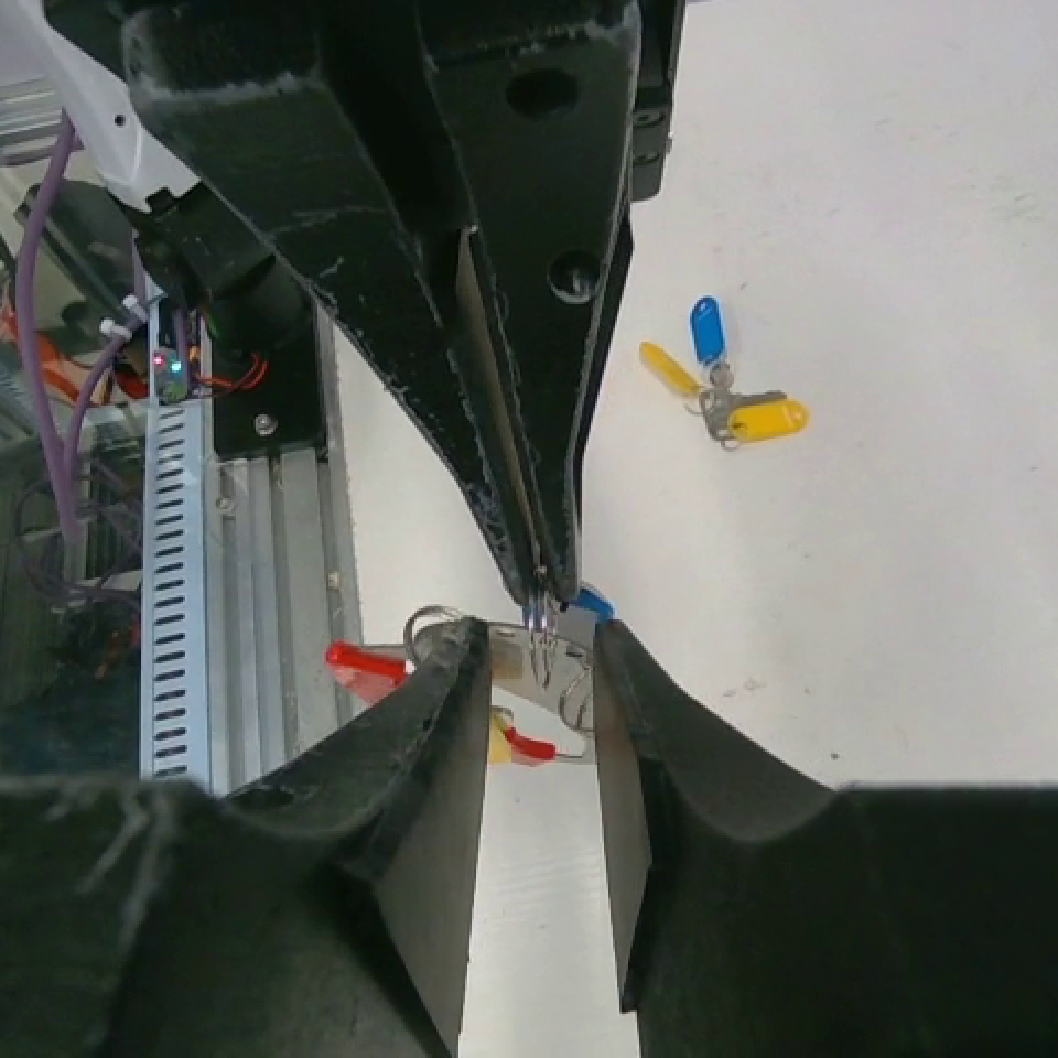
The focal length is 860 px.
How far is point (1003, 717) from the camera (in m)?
0.435
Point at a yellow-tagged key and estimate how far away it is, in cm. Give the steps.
Location: (666, 369)
Opposite edges: (642, 346), (698, 396)
Size in pixels = √((698 − 642)² + (396 − 346)²) = 75 px
Real size ≈ 4.9 cm
Distance from the camera = focal length × real size / size in pixels = 860 × 4.9 / 75 = 56.2 cm
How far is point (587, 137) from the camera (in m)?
0.098
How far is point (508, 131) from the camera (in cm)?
9.6
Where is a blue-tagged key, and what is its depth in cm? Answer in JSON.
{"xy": [706, 320], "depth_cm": 53.7}
